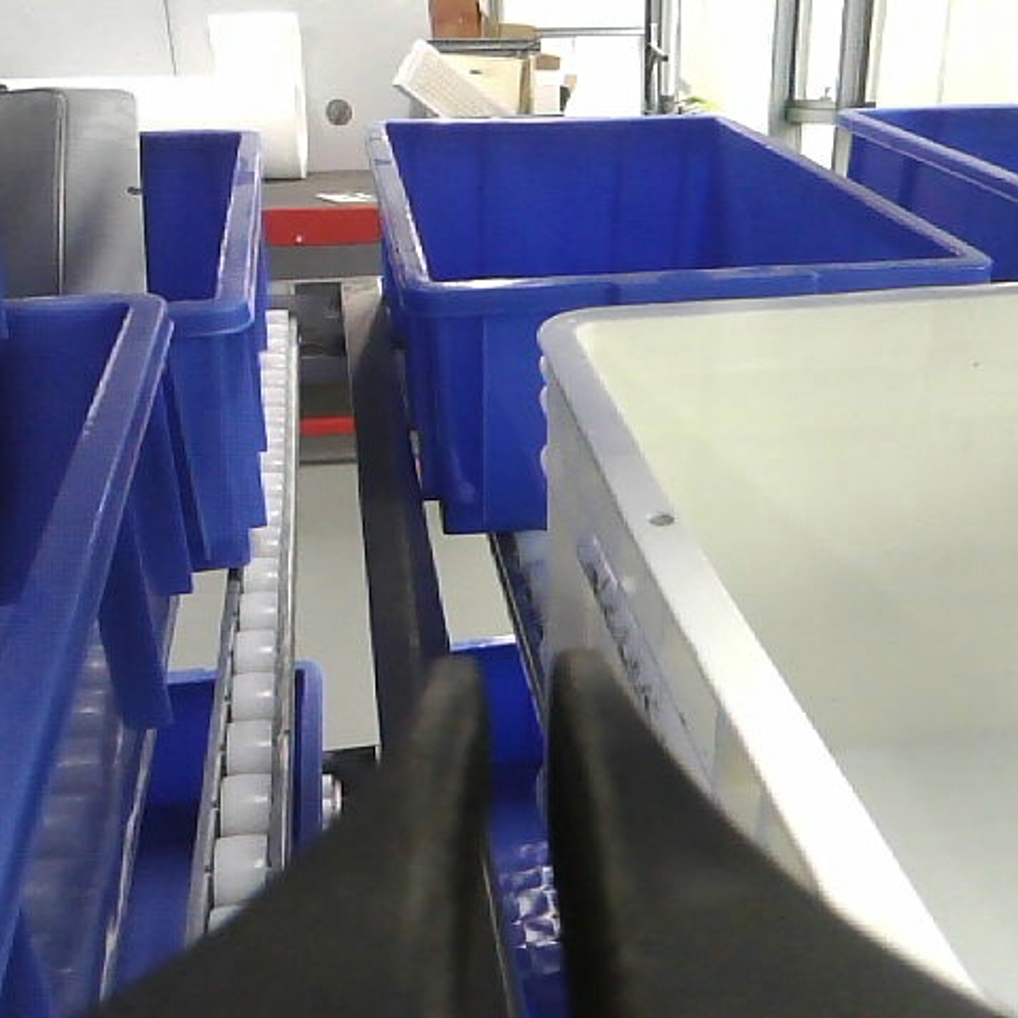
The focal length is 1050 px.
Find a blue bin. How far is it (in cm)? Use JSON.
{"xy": [516, 221], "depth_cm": 100.3}
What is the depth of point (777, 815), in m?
0.180
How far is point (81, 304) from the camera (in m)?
0.494
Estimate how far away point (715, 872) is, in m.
0.075
